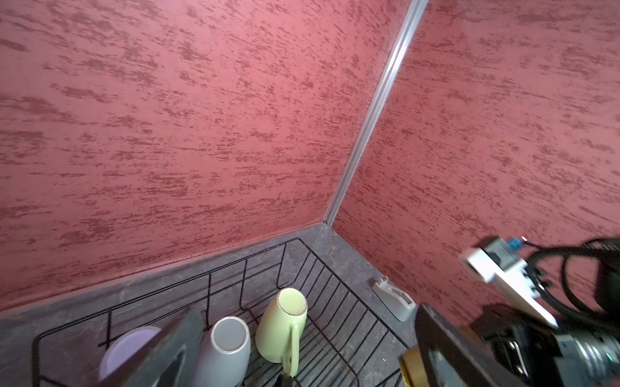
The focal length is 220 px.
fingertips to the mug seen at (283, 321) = 31.5 centimeters
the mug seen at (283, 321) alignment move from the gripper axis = left by 4.2 centimeters and down by 26.1 centimeters
